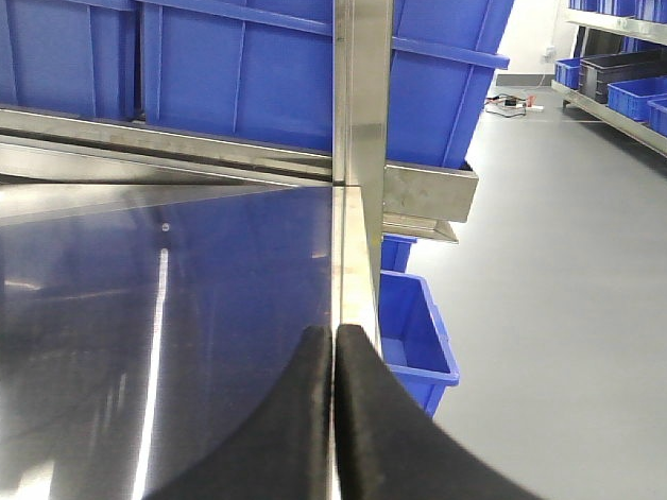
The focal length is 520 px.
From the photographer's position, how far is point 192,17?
62.7 cm

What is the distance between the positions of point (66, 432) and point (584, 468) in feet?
3.950

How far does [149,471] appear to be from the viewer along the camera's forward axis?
0.268 metres

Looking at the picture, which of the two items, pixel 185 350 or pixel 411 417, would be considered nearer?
pixel 411 417

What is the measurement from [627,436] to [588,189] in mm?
1678

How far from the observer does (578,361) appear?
151.1 cm

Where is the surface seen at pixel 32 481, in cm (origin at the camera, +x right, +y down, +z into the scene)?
(-14.7, 11.3, 26.2)

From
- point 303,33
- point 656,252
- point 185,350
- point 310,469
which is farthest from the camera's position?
point 656,252

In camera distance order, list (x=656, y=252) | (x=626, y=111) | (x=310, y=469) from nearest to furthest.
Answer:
(x=310, y=469) < (x=656, y=252) < (x=626, y=111)

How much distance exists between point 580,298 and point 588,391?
18.29 inches

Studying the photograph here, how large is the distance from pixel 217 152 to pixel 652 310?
1636 mm

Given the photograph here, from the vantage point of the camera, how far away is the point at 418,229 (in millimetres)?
739

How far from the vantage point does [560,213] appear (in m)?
2.386

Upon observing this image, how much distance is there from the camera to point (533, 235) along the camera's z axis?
220.5 cm

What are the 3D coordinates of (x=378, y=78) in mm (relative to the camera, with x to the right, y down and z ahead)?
(49, -189, 573)

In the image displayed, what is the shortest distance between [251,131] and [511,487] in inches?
26.41

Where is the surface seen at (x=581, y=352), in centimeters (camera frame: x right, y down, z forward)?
(71.6, 29.7, 154.3)

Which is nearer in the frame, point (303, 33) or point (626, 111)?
point (303, 33)

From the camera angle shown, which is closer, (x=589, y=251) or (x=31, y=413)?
(x=31, y=413)

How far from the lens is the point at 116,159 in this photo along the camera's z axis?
2.077 feet

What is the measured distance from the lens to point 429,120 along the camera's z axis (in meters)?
0.688

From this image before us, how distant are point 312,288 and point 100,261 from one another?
0.618 ft

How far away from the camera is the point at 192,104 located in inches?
26.84
